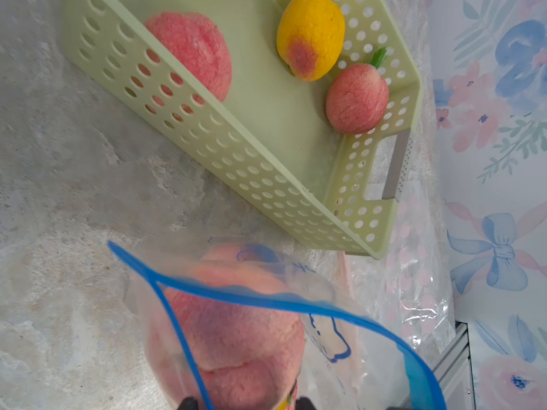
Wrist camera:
After rotating the picture a whole turn, is the fuzzy round pink peach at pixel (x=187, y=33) on the left or right of the pink fruit at pixel (x=360, y=91)? Left.
Which way, left or right in the camera's view, would the pink fruit at pixel (x=360, y=91) move if kicked on the side turned toward the fuzzy round pink peach? Right.
